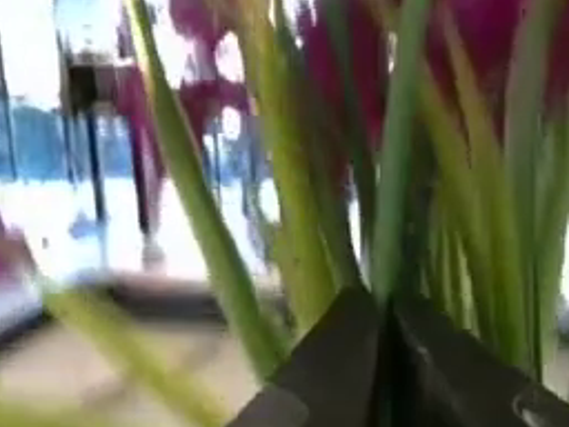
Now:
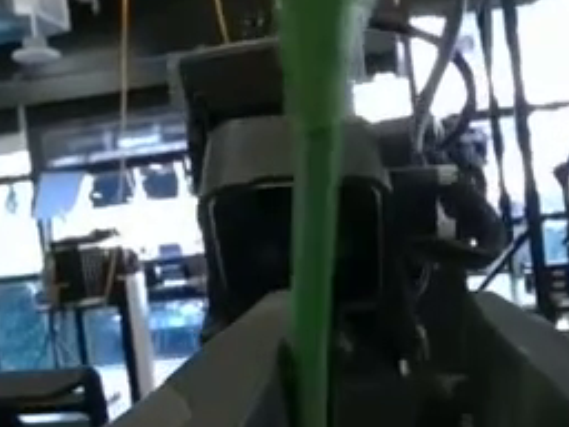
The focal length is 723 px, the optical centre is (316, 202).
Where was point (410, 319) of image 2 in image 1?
moved
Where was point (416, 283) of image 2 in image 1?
moved
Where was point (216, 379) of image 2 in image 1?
on the gripper
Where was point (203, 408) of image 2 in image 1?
on the gripper
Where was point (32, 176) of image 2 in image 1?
out of view
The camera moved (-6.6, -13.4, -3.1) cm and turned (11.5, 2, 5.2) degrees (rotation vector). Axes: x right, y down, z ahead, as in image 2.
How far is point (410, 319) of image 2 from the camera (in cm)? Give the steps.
In image 1: it moved, so can't triangulate
Depth ≈ 17.9 cm
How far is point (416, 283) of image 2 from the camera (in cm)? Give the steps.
In image 1: it moved, so can't triangulate
Depth ≈ 18.2 cm
